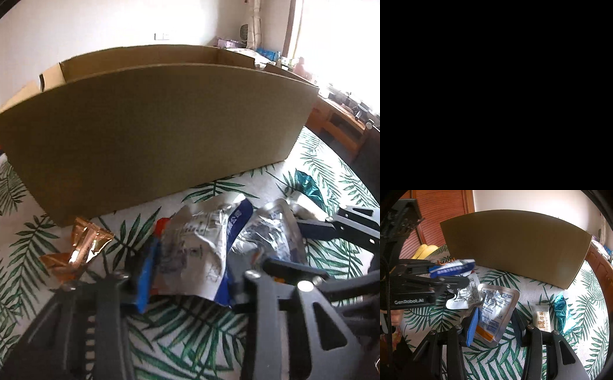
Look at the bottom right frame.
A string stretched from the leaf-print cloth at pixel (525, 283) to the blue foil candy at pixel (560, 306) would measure 0.078 metres.
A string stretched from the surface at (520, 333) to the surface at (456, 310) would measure 0.106 metres.
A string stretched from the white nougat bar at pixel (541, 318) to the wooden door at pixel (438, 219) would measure 1.073 metres.
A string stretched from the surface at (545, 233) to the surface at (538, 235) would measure 0.011 metres.
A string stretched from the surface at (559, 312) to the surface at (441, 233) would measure 1.070 metres.
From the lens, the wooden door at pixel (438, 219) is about 0.578 metres away.
